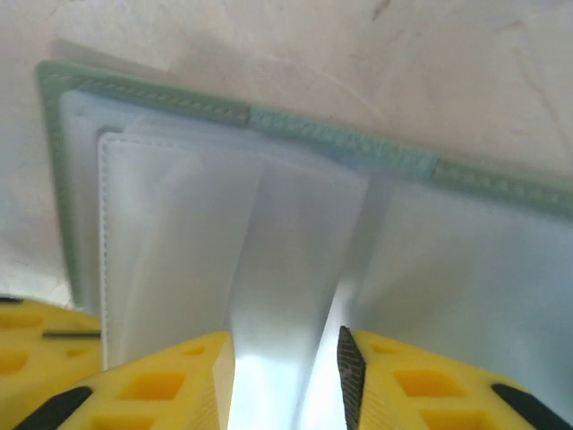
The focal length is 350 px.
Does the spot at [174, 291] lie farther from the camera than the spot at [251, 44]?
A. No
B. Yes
B
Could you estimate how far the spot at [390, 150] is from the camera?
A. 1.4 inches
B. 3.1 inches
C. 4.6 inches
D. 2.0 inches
B
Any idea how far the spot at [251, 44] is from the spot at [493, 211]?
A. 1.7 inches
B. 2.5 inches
B
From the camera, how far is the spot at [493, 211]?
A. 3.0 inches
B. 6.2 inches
A
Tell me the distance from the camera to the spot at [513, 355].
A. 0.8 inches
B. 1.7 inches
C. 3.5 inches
C
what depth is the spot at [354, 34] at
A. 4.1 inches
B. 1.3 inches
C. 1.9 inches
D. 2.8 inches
D
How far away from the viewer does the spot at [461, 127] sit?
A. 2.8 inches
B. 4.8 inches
A
